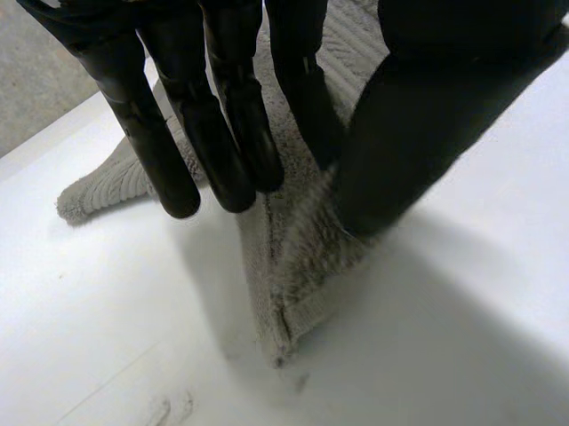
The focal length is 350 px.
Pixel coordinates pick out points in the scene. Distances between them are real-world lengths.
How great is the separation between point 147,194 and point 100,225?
37 millimetres

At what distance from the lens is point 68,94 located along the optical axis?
53.7 cm

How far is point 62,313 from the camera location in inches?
6.98

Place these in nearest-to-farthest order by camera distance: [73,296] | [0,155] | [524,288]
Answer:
[524,288], [73,296], [0,155]

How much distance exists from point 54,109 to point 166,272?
1.699ft

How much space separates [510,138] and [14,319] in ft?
0.864

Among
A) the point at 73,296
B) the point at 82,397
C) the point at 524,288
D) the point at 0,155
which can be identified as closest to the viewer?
the point at 524,288

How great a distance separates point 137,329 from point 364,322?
9.6 centimetres

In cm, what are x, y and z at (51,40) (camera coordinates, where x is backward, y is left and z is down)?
(-49.8, 33.7, -25.3)

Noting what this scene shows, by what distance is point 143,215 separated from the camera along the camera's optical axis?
0.207 m

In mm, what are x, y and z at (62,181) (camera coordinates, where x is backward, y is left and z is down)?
(-317, 204, -32)

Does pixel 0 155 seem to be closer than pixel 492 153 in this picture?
No

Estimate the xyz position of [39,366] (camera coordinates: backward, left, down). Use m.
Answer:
(-0.157, 0.112, 0.069)

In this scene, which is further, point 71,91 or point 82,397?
point 71,91

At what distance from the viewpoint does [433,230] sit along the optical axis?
0.125 m

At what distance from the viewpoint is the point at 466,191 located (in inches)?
5.16

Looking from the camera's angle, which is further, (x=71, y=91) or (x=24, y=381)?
(x=71, y=91)

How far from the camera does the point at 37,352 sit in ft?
0.540

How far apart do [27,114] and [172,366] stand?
22.44 inches

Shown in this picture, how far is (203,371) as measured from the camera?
12.3 centimetres

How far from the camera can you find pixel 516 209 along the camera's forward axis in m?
0.121

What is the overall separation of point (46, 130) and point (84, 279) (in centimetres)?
44.5

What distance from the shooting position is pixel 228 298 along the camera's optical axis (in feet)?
0.456
